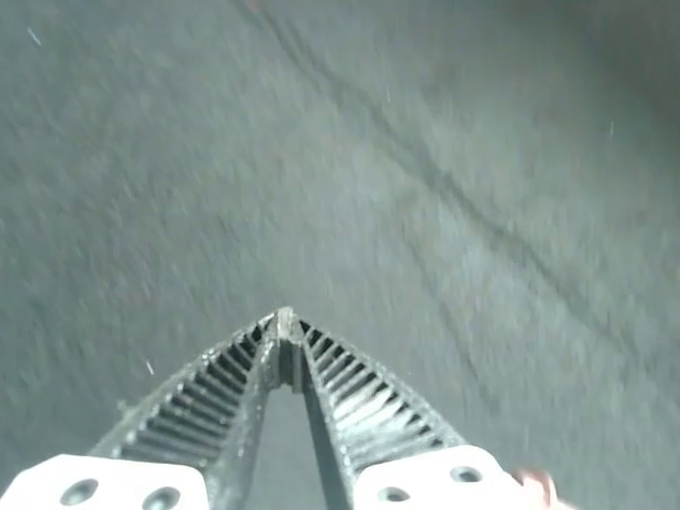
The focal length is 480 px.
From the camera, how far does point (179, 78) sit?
0.23m

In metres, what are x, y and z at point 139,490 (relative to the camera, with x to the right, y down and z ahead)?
(-0.028, 0.033, 0.068)

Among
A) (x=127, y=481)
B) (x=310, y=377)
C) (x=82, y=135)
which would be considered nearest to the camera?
(x=127, y=481)

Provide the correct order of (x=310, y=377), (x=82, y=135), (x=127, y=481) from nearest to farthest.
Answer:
1. (x=127, y=481)
2. (x=310, y=377)
3. (x=82, y=135)

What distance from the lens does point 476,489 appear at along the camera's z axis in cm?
7.2

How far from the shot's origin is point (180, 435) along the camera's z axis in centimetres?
8.4

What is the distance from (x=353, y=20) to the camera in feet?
0.87

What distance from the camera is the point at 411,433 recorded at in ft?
0.28

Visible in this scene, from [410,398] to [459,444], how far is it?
13 mm

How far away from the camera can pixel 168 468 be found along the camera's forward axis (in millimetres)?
73

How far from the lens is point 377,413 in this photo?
0.296ft

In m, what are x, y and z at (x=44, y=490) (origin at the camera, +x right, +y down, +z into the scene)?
(-0.041, 0.033, 0.067)

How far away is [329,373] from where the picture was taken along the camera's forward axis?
0.10 metres

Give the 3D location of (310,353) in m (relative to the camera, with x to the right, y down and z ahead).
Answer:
(-0.007, 0.022, 0.107)

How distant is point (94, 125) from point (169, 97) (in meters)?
0.04

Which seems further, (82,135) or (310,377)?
(82,135)

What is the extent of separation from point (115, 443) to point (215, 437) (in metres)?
0.02

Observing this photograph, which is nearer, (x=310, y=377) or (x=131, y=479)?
(x=131, y=479)

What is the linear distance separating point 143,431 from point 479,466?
5.5cm

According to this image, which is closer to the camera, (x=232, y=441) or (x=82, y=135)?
(x=232, y=441)

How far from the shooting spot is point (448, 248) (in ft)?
0.69
